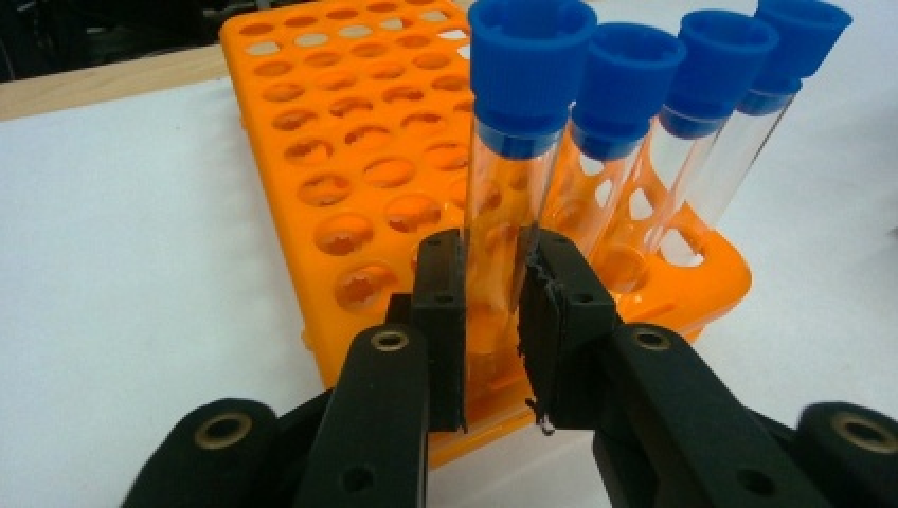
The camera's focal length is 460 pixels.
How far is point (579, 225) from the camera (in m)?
0.089
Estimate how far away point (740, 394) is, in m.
0.159
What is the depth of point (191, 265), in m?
0.193
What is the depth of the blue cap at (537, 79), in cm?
5.2
